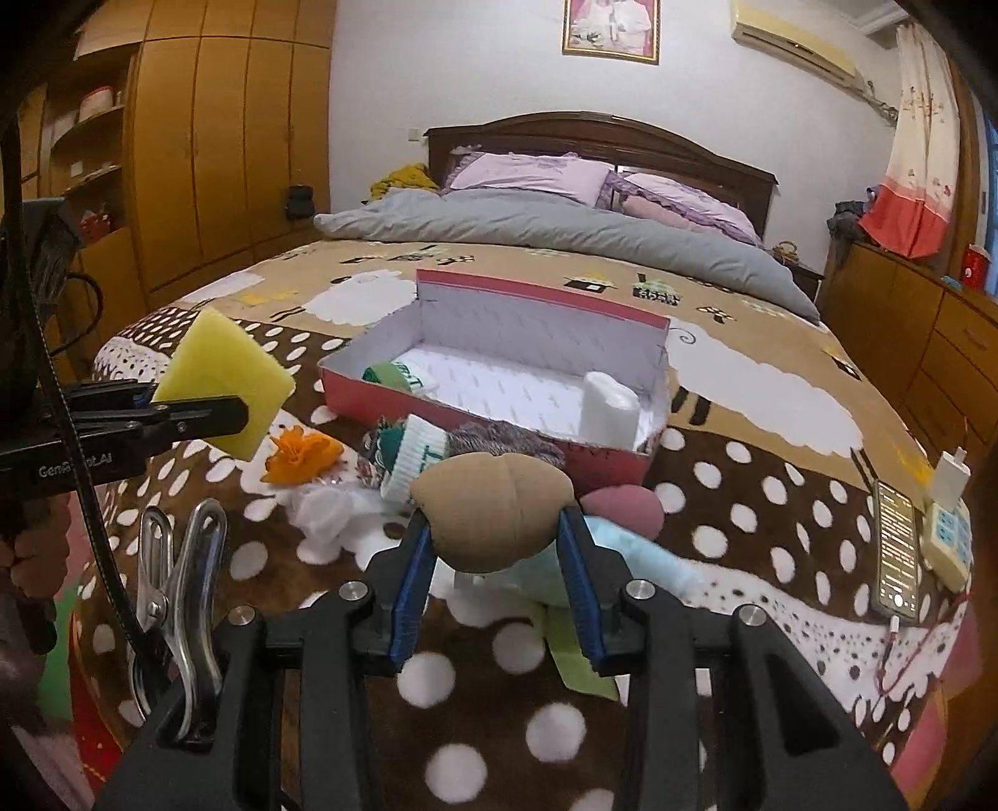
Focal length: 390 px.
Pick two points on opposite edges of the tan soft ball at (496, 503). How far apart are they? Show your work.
True size ≈ 3.7 cm
Edge pixels: (474, 452), (521, 559)
Apparent size = √((521 - 474)² + (559 - 452)²) = 117 px
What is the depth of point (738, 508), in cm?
25.0
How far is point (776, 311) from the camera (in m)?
0.774
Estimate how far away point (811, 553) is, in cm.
21.7
